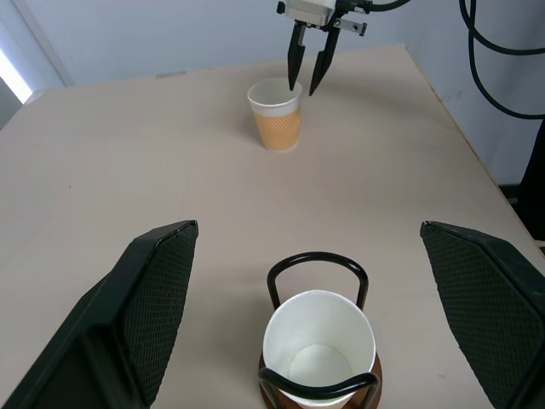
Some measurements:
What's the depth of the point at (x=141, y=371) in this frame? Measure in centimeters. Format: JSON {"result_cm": 6.6}
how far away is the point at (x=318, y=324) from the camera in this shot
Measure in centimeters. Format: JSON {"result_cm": 26.0}
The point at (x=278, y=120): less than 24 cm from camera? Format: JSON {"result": false}
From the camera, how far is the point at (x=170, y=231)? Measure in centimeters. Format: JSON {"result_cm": 8.7}
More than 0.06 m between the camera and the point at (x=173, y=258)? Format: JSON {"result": true}
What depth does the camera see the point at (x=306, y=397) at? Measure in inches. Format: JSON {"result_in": 6.8}
